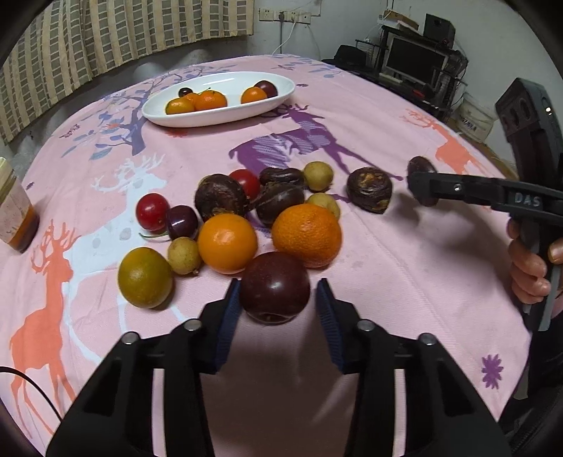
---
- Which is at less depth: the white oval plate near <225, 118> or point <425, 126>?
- It's the white oval plate near <225, 118>.
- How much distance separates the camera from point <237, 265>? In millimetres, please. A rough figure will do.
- That's 121 mm.
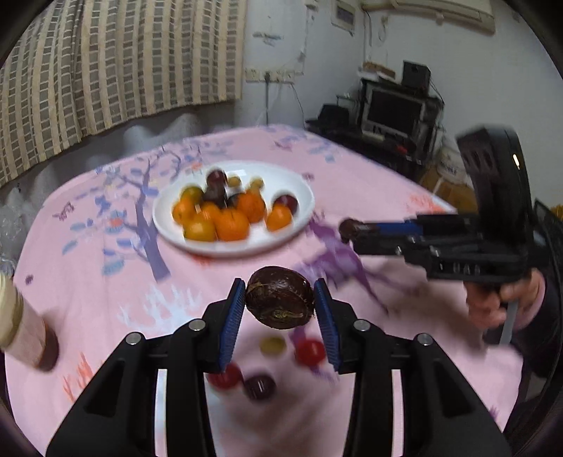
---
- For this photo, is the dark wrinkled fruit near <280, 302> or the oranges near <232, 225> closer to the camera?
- Looks like the dark wrinkled fruit.
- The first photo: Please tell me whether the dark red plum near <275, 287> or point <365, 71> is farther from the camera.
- Point <365, 71> lies farther out.
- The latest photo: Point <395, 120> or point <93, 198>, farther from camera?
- Point <395, 120>, it's more distant.
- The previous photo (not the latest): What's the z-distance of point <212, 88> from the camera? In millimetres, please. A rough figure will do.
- Point <212, 88> sits about 350 mm away.
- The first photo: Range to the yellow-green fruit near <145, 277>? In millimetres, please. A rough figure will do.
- About 103 mm.
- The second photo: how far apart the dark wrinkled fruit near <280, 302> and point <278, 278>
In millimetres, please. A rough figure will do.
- It's about 13 mm.
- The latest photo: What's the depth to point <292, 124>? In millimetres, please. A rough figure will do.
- Somewhere near 1281 mm.
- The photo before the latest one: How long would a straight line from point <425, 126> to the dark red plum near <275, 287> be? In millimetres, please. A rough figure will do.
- Best guess: 407 mm.
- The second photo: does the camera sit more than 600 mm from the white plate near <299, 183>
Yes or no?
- No
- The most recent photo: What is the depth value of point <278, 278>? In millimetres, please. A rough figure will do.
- Depth: 112 mm.
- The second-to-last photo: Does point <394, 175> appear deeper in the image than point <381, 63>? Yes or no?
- No
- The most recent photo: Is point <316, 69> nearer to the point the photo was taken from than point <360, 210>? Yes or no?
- No
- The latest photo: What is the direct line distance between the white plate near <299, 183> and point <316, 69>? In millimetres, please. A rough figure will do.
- About 1268 mm apart.
